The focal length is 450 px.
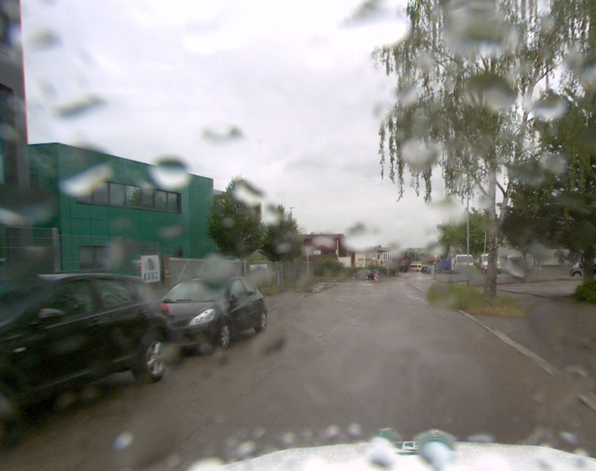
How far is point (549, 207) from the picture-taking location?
1451 cm

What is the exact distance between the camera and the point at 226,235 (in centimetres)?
3589

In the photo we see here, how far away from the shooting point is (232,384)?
21.1ft

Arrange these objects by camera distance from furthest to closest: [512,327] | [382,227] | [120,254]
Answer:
[382,227] → [120,254] → [512,327]

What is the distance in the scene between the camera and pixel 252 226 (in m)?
36.0

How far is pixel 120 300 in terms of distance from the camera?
22.9ft

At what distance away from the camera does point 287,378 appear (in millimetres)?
6548

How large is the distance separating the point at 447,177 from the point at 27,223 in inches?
593

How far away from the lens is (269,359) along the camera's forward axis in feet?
26.7

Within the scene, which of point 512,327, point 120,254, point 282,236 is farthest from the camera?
point 282,236

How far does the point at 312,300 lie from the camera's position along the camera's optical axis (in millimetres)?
23333

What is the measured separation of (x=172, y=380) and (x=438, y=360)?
13.3 ft

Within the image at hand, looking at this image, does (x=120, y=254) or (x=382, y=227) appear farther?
(x=382, y=227)

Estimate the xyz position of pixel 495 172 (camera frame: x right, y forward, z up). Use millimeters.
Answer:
(6915, 14727, 2237)

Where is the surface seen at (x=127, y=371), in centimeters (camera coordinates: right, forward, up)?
(-219, 665, -183)

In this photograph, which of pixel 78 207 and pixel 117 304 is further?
pixel 78 207

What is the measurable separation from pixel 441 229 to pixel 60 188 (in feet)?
136

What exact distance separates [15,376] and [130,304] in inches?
87.7

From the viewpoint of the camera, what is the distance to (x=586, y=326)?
8947 mm

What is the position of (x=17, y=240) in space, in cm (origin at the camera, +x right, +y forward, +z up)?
(-854, 1697, -26)

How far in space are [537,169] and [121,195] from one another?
27091 mm

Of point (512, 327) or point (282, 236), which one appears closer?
point (512, 327)

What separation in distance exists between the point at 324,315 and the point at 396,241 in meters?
38.8
